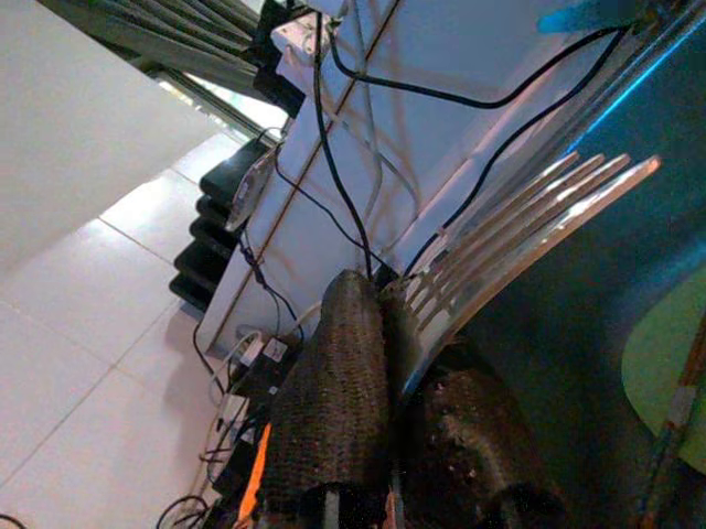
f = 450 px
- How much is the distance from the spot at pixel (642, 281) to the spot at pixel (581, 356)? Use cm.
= 9.6
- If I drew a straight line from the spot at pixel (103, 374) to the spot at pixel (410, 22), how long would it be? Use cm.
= 85.2
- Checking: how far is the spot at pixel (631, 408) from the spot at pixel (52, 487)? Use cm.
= 88.6
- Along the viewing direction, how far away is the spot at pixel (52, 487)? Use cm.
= 75.1
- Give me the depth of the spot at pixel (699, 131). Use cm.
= 35.3
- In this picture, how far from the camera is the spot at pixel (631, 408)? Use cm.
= 37.2
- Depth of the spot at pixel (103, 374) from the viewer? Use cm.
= 87.8
